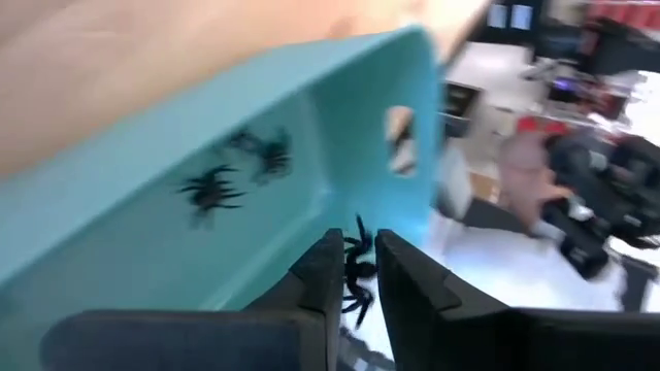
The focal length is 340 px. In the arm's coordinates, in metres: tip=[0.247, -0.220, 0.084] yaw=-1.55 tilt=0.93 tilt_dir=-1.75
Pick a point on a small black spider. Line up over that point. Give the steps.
Small black spider: at (271, 150)
Where the gripper would land: (195, 169)
Offset right in the picture ≈ 0.049 m
Offset up in the picture ≈ -0.007 m (measured parallel to the ground, though from here the point appears above the landing spot)
Picture right, in the arm's axes = (cos(yaw), sin(yaw)) = (cos(-1.55), sin(-1.55)) = (0.021, -1.000)
Picture up, in the arm's axes = (-sin(yaw), cos(yaw)) = (1.000, 0.021)
Move = offset right · picture right + offset up · picture up = 0.049 · (0.021, -1.000) + (-0.007) · (1.000, 0.021) = (-0.006, -0.049) m
Goal = tip + move = (0.247, -0.220) + (-0.006, -0.049) = (0.241, -0.269) m
Length of the move = √((-0.006)² + (-0.049)²) = 0.049 m
Lined up before moving (within 0.02 m)? 0.049 ≥ 0.02, so no
